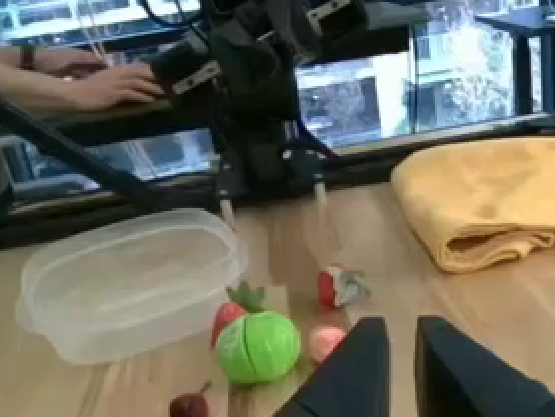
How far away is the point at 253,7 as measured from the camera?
0.56 m

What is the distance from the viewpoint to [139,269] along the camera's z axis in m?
0.62

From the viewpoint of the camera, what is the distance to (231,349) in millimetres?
405

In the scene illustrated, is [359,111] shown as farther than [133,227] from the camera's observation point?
Yes

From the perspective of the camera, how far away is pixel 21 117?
713 mm

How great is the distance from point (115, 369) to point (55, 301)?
0.15 metres

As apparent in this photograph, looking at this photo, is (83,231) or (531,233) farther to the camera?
(83,231)

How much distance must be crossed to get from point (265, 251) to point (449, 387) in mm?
540

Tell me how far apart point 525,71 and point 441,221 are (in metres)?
2.37

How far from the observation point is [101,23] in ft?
11.09

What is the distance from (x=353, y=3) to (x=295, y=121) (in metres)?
0.20

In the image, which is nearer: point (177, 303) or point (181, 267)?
point (177, 303)

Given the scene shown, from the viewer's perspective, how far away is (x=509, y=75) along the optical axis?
3.37 m

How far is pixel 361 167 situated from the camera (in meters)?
0.78

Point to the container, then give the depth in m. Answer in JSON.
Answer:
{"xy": [127, 277], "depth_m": 0.607}

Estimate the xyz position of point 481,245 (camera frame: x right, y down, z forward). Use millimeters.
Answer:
(165, 30, 509)

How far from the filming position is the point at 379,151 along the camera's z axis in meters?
0.80

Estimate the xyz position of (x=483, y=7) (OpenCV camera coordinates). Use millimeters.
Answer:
(1082, -1052, 3340)
